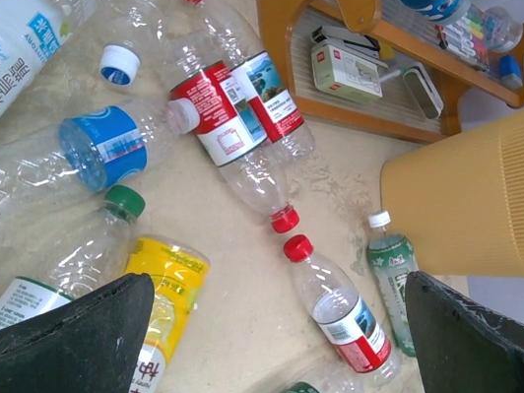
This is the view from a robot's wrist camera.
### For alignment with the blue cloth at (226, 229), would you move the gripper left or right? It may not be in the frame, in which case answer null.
null

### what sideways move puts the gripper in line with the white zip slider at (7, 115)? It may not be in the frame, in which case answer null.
null

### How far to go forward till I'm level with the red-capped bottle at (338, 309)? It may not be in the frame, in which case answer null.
Roughly 16.4 cm

